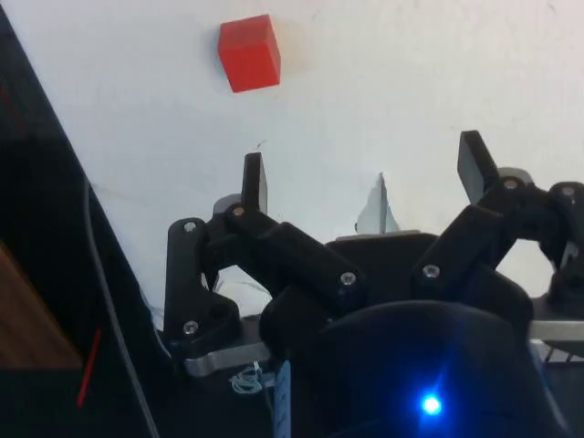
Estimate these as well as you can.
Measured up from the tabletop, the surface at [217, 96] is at 0.0 centimetres.
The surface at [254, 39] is 4.7 centimetres above the tabletop.
